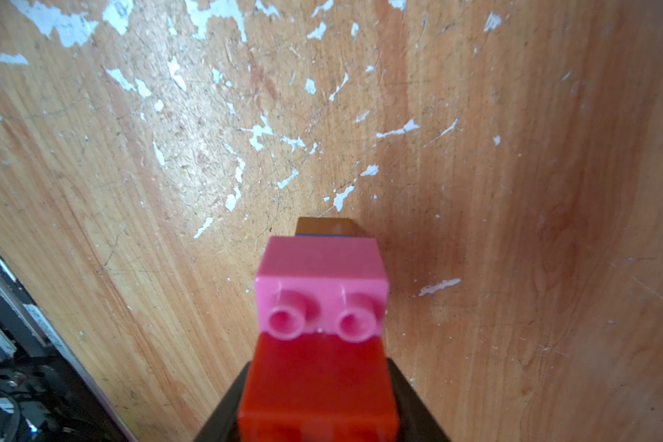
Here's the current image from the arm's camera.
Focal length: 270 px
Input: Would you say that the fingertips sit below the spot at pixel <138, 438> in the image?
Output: no
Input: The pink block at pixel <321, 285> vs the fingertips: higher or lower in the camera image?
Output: higher
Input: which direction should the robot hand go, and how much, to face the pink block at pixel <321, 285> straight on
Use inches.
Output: right 0.0 / up 1.7
